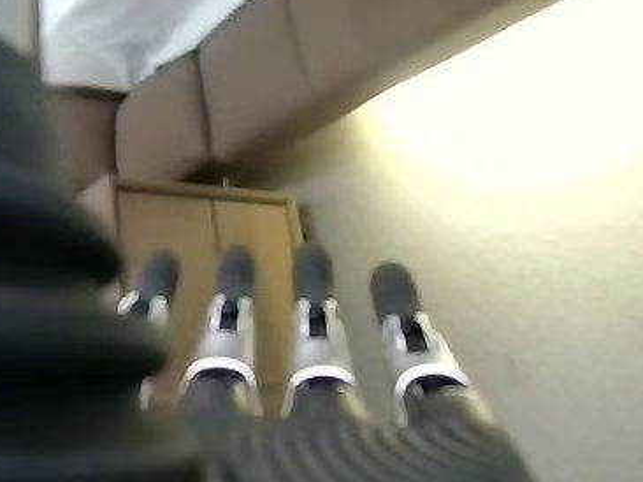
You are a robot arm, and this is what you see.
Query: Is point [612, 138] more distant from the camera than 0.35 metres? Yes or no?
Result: yes
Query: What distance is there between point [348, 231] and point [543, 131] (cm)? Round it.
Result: around 29 centimetres
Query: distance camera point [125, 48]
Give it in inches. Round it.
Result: around 30 inches
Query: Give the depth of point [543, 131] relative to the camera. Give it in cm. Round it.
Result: around 67 centimetres
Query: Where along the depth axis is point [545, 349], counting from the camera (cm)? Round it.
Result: around 70 centimetres
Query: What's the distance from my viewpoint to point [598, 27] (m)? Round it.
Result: around 0.63 metres
